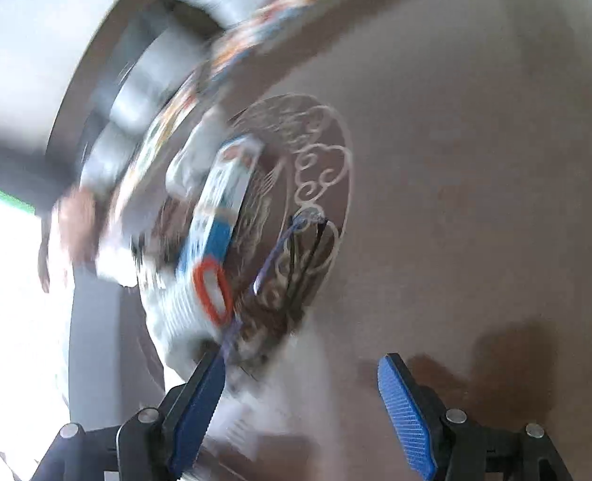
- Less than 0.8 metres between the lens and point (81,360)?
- yes
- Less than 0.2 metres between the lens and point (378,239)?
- yes
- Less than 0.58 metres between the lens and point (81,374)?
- yes
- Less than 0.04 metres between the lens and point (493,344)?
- no
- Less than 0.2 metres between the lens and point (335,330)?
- yes
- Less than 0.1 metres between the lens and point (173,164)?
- no
